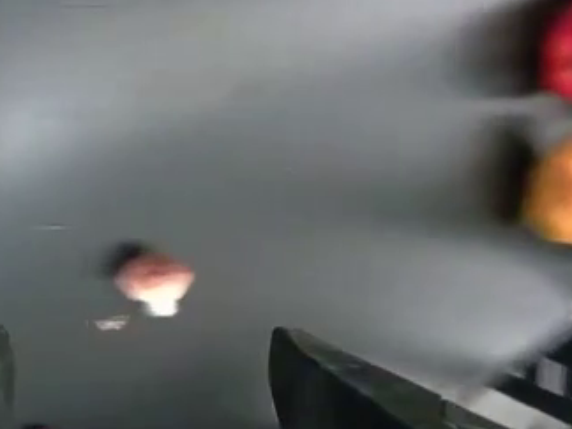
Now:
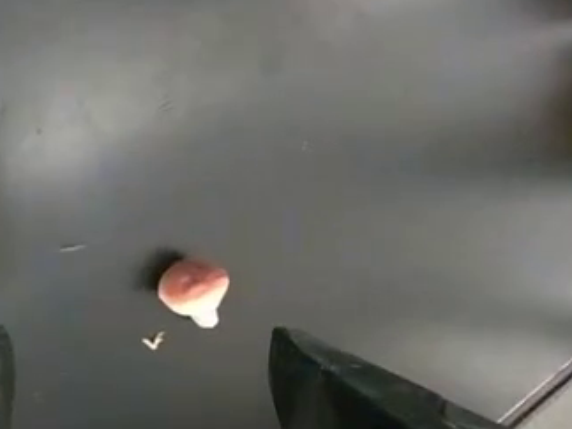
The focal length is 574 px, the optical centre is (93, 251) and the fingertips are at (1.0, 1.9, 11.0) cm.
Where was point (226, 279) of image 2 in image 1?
[189, 276]
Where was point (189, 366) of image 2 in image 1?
[142, 348]
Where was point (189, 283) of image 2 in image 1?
[150, 275]
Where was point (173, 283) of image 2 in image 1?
[132, 274]
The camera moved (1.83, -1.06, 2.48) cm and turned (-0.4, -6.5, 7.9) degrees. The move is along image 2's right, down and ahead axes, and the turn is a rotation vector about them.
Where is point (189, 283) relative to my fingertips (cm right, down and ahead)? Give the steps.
Same point in image 1: (150, 275)
Lens distortion: small
With the camera's turn undone = (150, 275) rotated by (0.4, 6.5, -7.9) degrees = (219, 259)
Shift in x = 219 − 189 = 30 px
Pixels from centre = 219 − 93 = 126 px
Depth = (focal length × move right − pixels from centre × move ahead) / shift = (574 × 1.83 − 126 × 2.48) / 30 = (1050.42 − 312.48) / 30 = 737.94 / 30 = 24.6 cm
Right of the camera = (x − centre x) × depth / focal length = (189 − 93) × 24.6 / 574 = 4.1 cm
Down from the camera = (y − centre y) × depth / focal length = (283 − 251) × 24.6 / 574 = 1.4 cm
From the fingertips = (right, down, depth) − fingertips = (4.1, 1.4, 24.6) − (1.0, 1.9, 11.0) = (3.1, -0.5, 13.6) cm
Between the fingers? no
